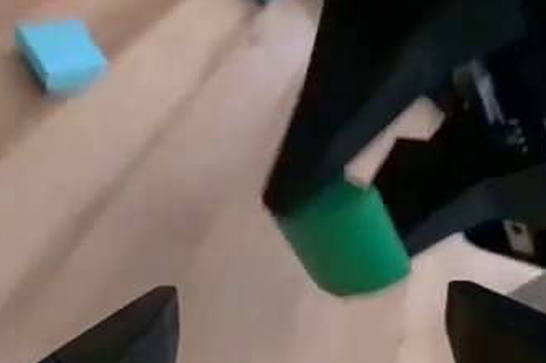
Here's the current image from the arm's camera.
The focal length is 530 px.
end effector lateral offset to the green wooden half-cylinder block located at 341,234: Right: 0.011 m
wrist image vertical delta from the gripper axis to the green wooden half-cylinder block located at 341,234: Up: 0.005 m
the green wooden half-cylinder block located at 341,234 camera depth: 0.129 m
